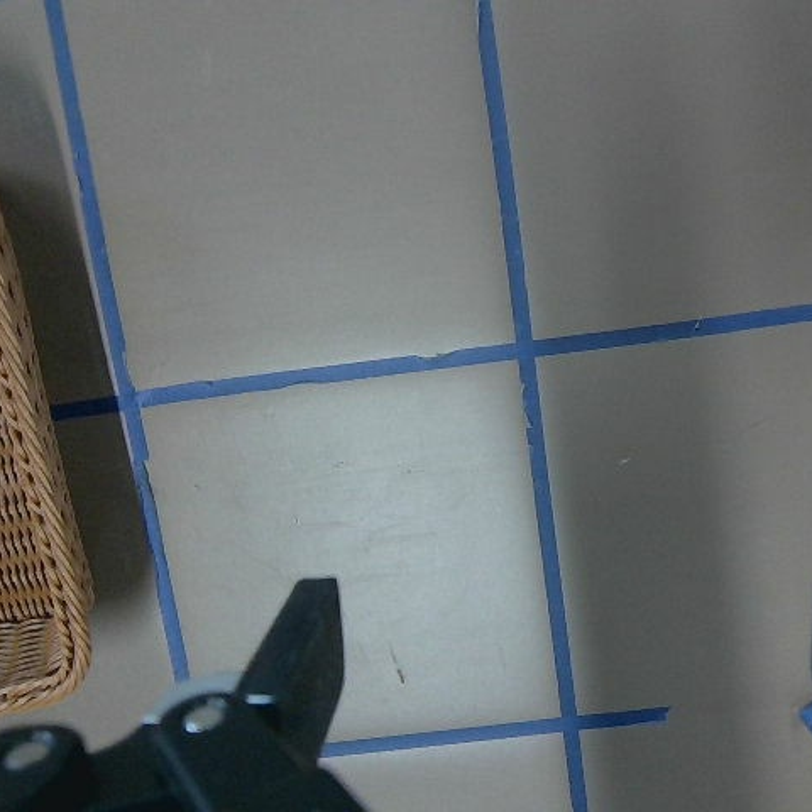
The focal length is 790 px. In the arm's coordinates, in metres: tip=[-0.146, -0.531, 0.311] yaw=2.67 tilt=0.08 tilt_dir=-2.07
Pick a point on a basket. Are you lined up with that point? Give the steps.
Basket: pixel (26, 570)
Going straight down, the gripper lands at: (550, 405)
Error right in the image ≈ -0.311 m
Error up in the image ≈ -0.090 m
Image right, in the arm's axes = (cos(yaw), sin(yaw)) = (cos(2.67), sin(2.67)) = (-0.891, 0.454)
Image up, in the arm's axes = (-sin(yaw), cos(yaw)) = (-0.454, -0.891)
Move = error right · image right + error up · image up = -0.311 · (-0.891, 0.454) + (-0.090) · (-0.454, -0.891) = (0.318, -0.061) m
Target = tip + move = (-0.146, -0.531) + (0.318, -0.061) = (0.172, -0.592) m
Distance to move = √(0.318² + (-0.061)²) = 0.324 m
Lined up (within 0.02 m)? 0.324 ≥ 0.02, so no
